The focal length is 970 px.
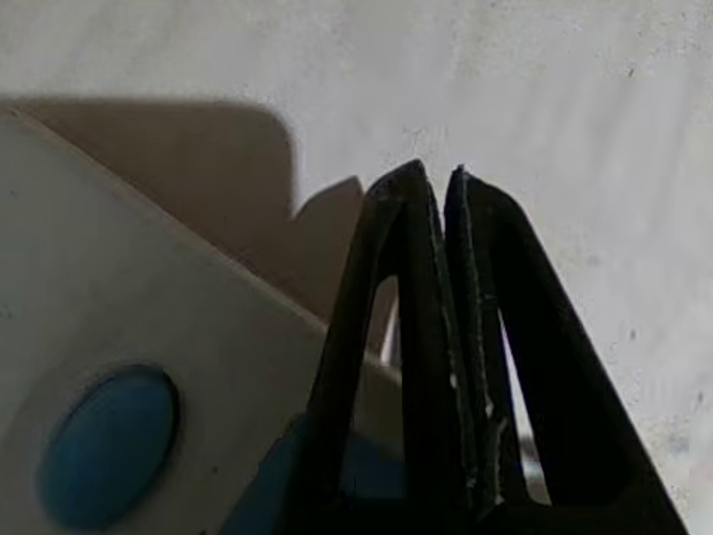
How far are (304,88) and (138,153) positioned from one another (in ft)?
0.085

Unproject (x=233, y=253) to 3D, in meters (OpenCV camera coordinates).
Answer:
(-0.018, -0.002, 0.140)

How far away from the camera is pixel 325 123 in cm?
14.1

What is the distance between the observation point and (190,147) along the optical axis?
0.139 meters

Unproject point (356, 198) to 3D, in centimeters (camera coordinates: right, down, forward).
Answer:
(0.0, -1.0, 14.2)

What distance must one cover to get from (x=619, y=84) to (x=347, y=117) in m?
0.042

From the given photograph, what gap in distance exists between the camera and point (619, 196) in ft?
0.477

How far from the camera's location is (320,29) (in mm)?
142

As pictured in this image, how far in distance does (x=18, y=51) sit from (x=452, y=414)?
3.40 inches

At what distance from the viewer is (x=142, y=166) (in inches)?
5.48

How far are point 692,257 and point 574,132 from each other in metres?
0.026

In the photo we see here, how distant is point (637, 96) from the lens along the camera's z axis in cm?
14.7

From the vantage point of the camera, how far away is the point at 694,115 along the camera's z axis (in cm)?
14.8

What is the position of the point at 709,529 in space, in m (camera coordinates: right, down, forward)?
(0.053, 0.039, 0.146)

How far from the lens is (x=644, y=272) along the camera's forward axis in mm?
145

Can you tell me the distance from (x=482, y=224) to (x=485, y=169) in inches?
1.21

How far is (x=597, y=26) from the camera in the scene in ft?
0.481
